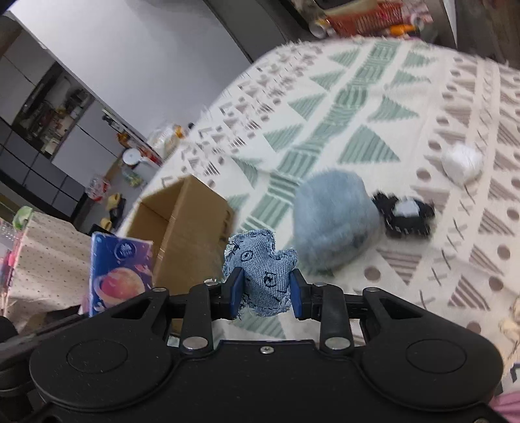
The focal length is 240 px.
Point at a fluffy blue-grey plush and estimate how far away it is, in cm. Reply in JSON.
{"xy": [334, 213], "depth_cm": 18.0}
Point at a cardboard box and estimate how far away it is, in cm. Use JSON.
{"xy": [187, 219], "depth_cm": 27.5}
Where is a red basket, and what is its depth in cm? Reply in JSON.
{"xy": [360, 24], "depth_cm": 40.0}
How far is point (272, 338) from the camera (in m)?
0.230
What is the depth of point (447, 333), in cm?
4.9
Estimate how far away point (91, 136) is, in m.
1.885
